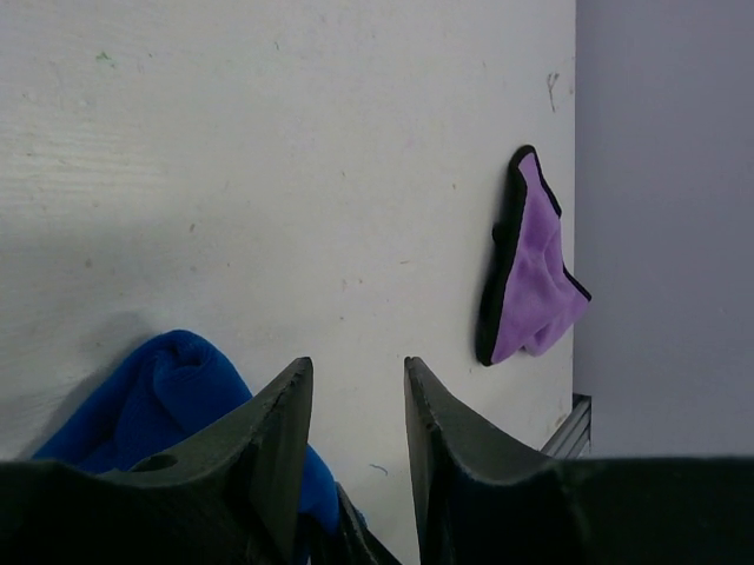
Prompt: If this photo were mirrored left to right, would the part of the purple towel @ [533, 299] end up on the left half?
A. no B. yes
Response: B

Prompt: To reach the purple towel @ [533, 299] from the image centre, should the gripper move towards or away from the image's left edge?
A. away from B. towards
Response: A

